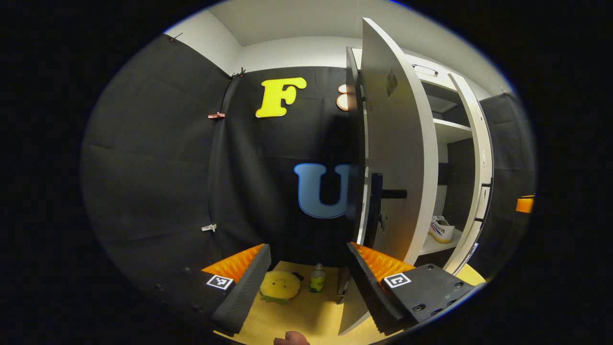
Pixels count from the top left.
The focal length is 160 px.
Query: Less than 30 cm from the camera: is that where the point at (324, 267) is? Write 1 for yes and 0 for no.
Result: 0
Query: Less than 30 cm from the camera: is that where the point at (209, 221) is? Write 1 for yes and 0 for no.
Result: 0
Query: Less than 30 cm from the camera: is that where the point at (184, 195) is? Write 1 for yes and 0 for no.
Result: 0
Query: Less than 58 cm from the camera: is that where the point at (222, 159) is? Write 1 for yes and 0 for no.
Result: 0
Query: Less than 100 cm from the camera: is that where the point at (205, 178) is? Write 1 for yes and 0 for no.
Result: 1
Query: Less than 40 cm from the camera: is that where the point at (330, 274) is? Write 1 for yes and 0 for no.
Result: 0
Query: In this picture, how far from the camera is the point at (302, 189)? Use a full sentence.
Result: The depth of the point at (302, 189) is 77.7 cm.
